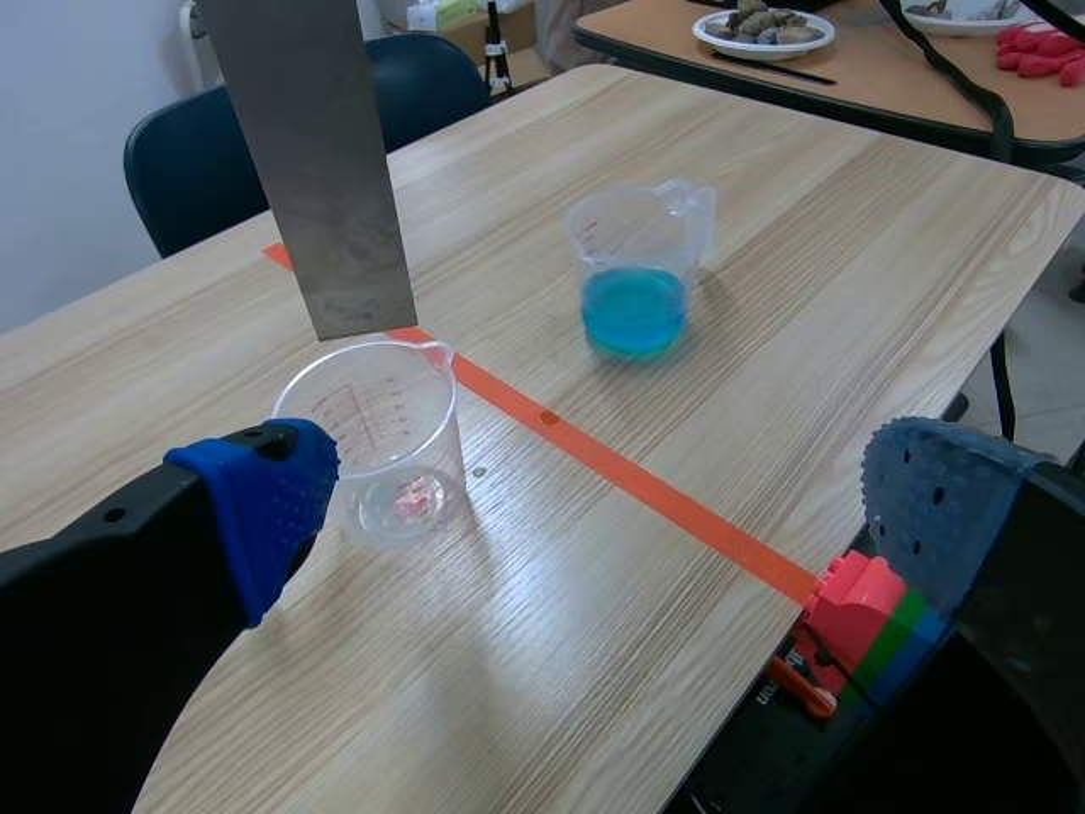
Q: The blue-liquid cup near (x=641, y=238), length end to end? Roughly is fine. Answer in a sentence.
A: In real life, the blue-liquid cup near (x=641, y=238) is about 0.11 metres long.
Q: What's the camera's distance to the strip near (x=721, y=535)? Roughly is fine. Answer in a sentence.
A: Judging by eye, the strip near (x=721, y=535) is 0.36 metres from the camera.
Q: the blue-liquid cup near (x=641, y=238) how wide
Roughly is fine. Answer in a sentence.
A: The width across the blue-liquid cup near (x=641, y=238) works out to 0.08 metres.
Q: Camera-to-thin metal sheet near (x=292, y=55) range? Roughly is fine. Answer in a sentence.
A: The scene depth at the thin metal sheet near (x=292, y=55) is 0.19 metres.
